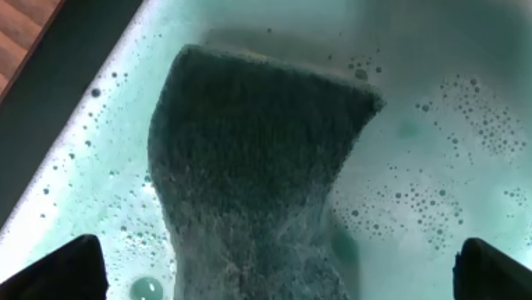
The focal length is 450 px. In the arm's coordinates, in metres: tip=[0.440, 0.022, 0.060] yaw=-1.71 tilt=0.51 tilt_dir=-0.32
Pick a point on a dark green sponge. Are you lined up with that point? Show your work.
Dark green sponge: pixel (248, 197)
Where the gripper would land: (266, 230)
Error right in the picture ~ -0.005 m
Error up in the picture ~ 0.008 m
Picture right, in the arm's axes = (cos(yaw), sin(yaw)) = (cos(-1.71), sin(-1.71)) = (-0.139, -0.990)
Picture up, in the arm's axes = (-sin(yaw), cos(yaw)) = (0.990, -0.139)
Move = error right * picture right + error up * picture up = -0.005 * (-0.139, -0.990) + 0.008 * (0.990, -0.139) = (0.009, 0.004) m
New position = tip + move = (0.440, 0.022) + (0.009, 0.004) = (0.449, 0.026) m
Length of the move = sqrt(0.009**2 + 0.004**2) = 0.010 m
Lined up (within 0.02 m)? 0.010 < 0.02, so yes
